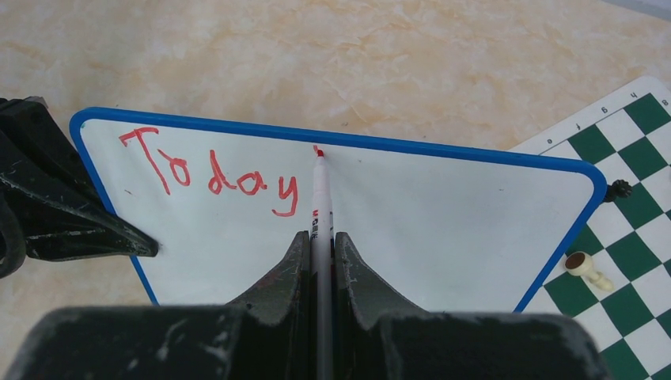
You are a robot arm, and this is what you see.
Query: Checking: how far is point (345, 202) from point (307, 43) (inches)? Tell me briefly.
Result: That's roughly 10.3 inches.
Query: Checking: how far is point (130, 134) from point (107, 142) (inches)? Tell me briefly.
Result: That's roughly 0.7 inches.
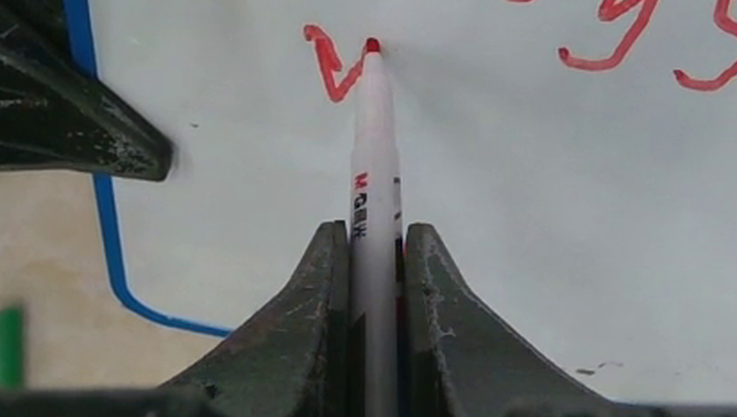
Query: Checking: how far is point (61, 416) from point (598, 292) (inches)? Tell me briefly.
Result: That's roughly 8.8 inches.
Query: Checking: how far is point (92, 136) from point (535, 149) (inches)? Tell me briefly.
Result: That's roughly 4.7 inches.
